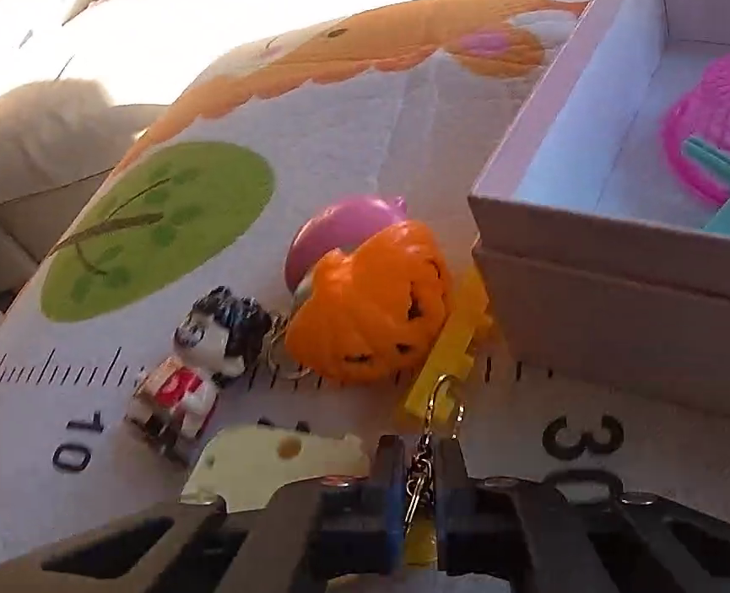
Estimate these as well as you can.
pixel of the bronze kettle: not found
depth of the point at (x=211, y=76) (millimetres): 451
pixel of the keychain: (x=444, y=362)
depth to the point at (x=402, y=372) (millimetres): 206
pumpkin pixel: (x=375, y=307)
